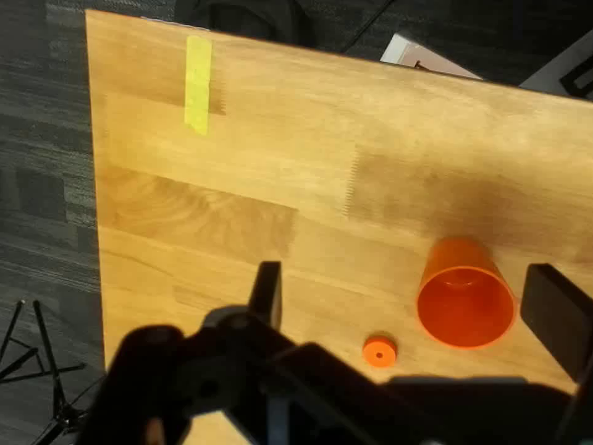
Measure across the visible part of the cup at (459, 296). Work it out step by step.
Physical span ≈ 9.5 cm
Opposite edges: (432, 248), (488, 345)
Span in pixels = √((488 - 432)² + (345 - 248)²) = 112 px
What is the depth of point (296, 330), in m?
0.511
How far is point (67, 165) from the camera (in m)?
1.411
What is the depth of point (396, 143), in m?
0.406
